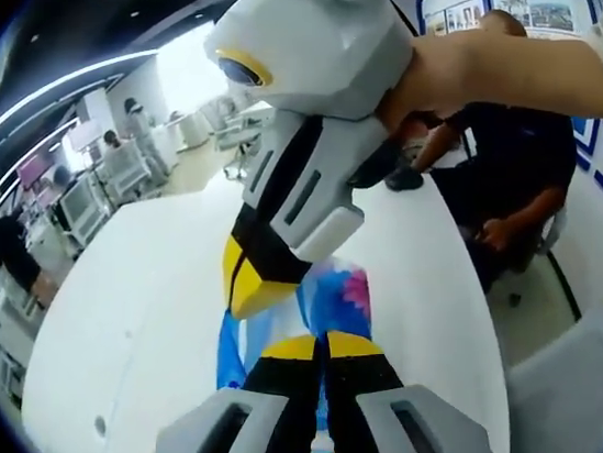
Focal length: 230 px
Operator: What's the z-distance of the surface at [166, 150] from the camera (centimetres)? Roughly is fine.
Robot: 330 cm.
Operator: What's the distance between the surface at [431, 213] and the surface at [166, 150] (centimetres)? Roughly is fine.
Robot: 407 cm.
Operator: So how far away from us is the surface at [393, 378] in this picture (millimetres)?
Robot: 60 mm.
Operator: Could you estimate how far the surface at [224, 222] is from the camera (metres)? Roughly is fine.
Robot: 0.52 m.
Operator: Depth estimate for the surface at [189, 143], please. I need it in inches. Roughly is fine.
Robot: 156 in.
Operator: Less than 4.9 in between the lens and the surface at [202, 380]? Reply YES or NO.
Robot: NO.
